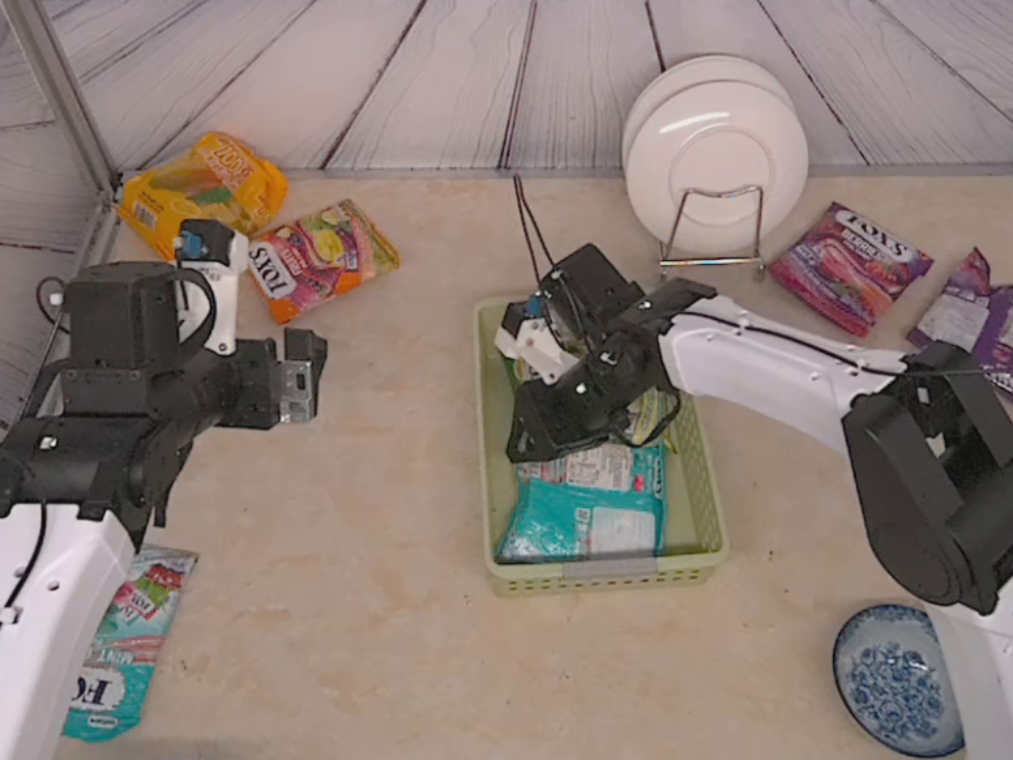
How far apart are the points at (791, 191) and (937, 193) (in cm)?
27.1
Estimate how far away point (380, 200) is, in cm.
121.4
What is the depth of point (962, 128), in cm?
122.7
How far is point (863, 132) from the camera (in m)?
1.231
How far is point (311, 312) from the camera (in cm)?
109.6
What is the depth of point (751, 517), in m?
0.943
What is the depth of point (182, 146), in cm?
122.5
